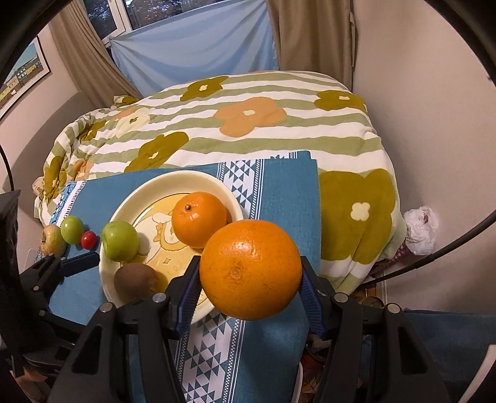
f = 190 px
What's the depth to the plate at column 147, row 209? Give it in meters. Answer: approx. 0.251 m
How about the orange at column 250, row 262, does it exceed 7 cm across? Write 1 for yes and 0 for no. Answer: 0
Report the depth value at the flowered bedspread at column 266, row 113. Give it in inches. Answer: approx. 25.7 in
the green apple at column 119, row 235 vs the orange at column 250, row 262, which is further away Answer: the green apple
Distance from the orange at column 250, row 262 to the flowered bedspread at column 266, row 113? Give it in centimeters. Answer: approx. 69.4 cm
